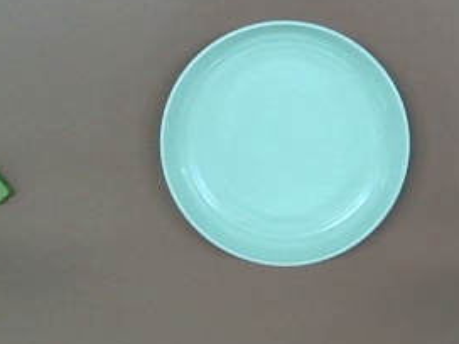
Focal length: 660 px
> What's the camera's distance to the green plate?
53.6 centimeters
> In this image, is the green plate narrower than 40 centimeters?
yes
